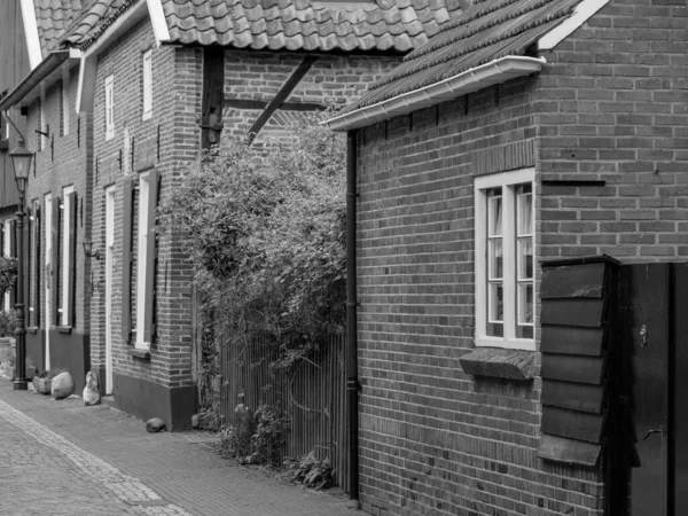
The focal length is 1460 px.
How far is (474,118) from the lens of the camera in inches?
375

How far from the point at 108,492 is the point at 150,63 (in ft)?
25.6

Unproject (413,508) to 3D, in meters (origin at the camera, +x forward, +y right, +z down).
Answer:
(10.64, 0.51, 1.83)

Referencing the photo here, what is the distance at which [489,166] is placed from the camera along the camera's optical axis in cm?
923

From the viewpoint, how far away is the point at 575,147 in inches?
334

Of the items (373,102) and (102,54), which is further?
(102,54)

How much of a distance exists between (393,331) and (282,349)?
2841 millimetres

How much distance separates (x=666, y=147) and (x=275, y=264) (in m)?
5.35

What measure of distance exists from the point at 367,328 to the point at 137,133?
9045 mm

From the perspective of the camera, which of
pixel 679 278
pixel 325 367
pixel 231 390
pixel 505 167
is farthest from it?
pixel 231 390

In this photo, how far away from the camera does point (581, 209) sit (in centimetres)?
842

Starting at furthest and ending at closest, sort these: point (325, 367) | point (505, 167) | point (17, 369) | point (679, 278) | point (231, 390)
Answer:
point (17, 369) > point (231, 390) > point (325, 367) > point (505, 167) > point (679, 278)

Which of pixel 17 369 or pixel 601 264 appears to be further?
pixel 17 369

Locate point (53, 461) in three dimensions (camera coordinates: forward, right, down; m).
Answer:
(15.21, -3.03, 2.13)

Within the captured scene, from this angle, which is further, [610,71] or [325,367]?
[325,367]

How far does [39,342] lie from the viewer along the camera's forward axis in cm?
2873

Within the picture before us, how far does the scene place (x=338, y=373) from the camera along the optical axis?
1258 centimetres

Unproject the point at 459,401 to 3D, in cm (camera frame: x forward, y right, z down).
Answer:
(984, 78, 97)

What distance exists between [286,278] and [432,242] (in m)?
2.96

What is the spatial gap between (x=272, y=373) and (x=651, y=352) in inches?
283

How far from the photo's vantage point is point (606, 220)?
844 centimetres

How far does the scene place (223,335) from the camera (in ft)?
53.5

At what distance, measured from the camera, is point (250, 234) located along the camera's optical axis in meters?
15.2
